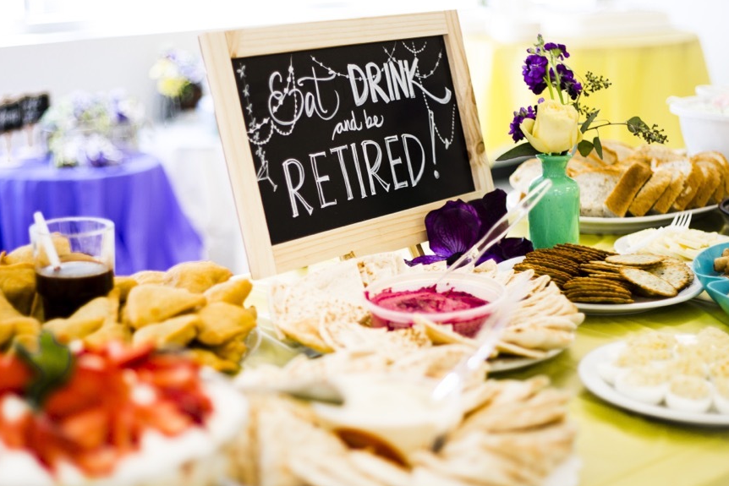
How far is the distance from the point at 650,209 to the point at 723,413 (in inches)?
33.8

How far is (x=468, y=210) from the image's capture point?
1438 millimetres

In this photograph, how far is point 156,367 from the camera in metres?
0.73

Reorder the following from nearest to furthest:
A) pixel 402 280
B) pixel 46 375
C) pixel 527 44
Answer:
pixel 46 375 → pixel 402 280 → pixel 527 44

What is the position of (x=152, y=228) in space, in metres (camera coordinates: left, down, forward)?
(0.84, -0.06, 3.66)

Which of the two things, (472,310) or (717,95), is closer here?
(472,310)

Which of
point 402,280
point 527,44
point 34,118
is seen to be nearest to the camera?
point 402,280

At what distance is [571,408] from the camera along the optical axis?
103cm

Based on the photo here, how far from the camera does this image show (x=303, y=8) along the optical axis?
5512 mm

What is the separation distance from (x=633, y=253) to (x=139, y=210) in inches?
98.0

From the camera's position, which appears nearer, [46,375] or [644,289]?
[46,375]

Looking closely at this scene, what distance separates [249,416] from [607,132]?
10.9ft

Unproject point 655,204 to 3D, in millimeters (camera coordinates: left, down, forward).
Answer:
(-545, -71, 1773)

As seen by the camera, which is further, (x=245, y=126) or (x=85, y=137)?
(x=85, y=137)

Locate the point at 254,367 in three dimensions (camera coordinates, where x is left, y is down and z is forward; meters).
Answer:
(0.13, 0.15, 1.10)

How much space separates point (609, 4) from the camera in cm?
471

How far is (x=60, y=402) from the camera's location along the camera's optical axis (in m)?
0.62

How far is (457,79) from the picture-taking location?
5.25ft

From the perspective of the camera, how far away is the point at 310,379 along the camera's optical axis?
83cm

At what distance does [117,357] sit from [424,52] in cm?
98

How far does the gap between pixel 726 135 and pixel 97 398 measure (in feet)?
5.51

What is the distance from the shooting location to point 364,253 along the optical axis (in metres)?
1.43

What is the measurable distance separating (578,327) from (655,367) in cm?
25
